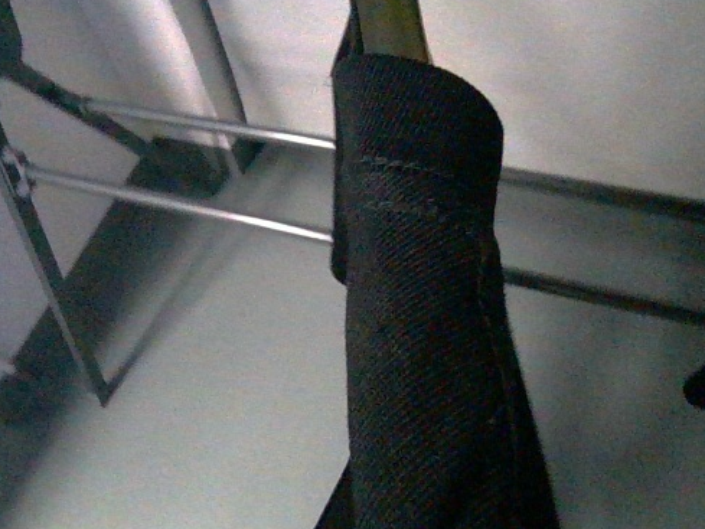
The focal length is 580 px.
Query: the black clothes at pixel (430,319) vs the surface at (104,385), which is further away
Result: The surface at (104,385) is deeper.
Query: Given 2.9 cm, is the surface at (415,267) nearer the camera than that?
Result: No.
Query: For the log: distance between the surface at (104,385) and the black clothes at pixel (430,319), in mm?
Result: About 1388 mm.
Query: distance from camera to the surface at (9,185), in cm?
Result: I'd estimate 93.0 cm.
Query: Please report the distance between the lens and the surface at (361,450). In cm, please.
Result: Depth: 6.9 cm.
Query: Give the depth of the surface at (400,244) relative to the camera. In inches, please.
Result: The depth is 2.9 in.
